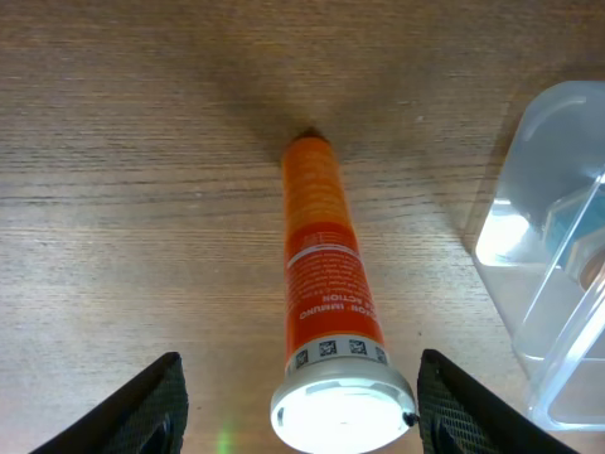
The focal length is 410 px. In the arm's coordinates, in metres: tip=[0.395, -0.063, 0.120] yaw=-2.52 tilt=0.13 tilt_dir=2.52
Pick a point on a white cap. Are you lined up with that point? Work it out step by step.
White cap: pixel (344, 404)
Where the gripper would land: (301, 371)
Error right in the picture ≈ 0.009 m
Error up in the picture ≈ -0.001 m
Picture right, in the arm's axes = (cos(yaw), sin(yaw)) = (cos(-2.52), sin(-2.52)) = (-0.813, -0.582)
Picture up, in the arm's axes = (-sin(yaw), cos(yaw)) = (0.582, -0.813)
Move = error right × picture right + error up × picture up = 0.009 × (-0.813, -0.582) + (-0.001) × (0.582, -0.813) = (-0.008, -0.004) m
Goal = tip + move = (0.395, -0.063) + (-0.008, -0.004) = (0.387, -0.067) m
Distance to move = √((-0.008)² + (-0.004)²) = 0.009 m
Lined up (within 0.02 m)? 0.009 < 0.02, so yes
